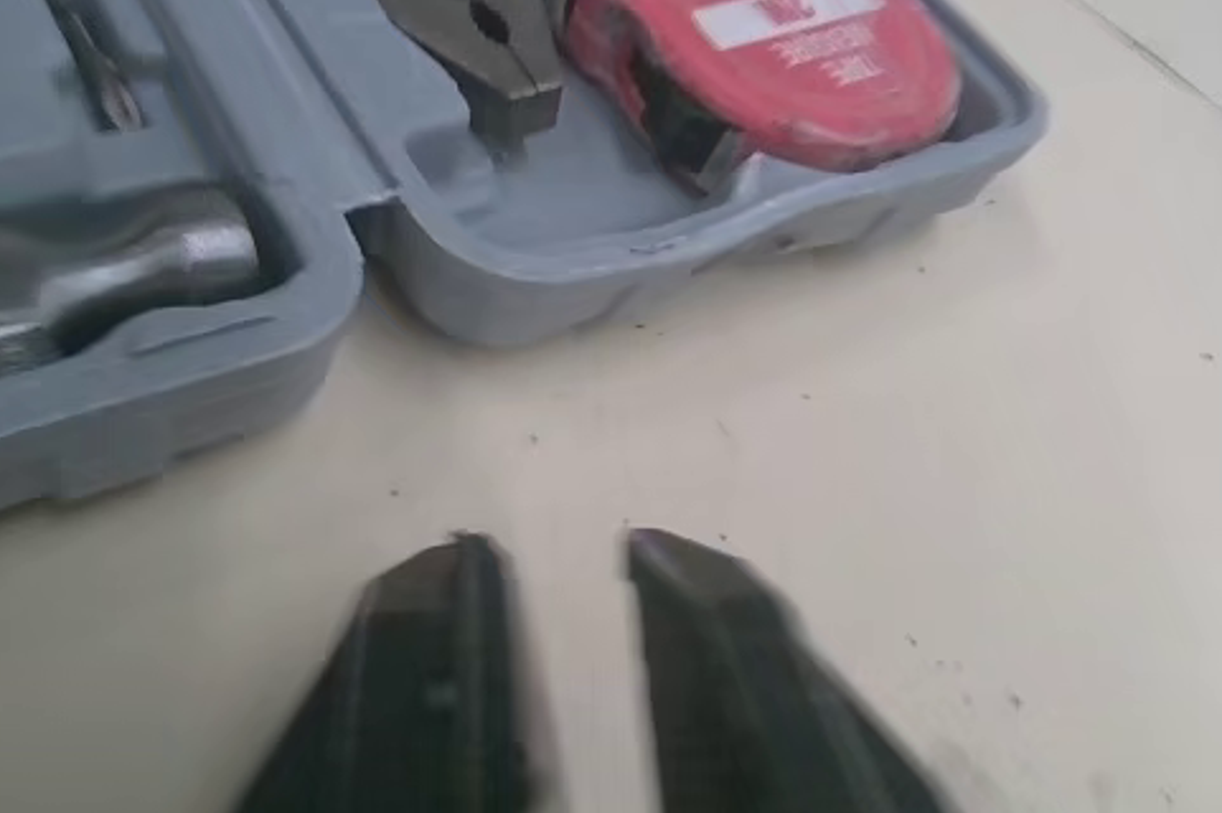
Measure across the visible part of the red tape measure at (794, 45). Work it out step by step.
Physical size ≈ 6.2 cm
Edge pixels: (584, 73), (937, 27)
Size in the image = √((937 − 584)² + (73 − 27)²) = 356 px
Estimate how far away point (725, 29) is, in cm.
16.0
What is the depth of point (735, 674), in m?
0.07
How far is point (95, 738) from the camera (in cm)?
10.6
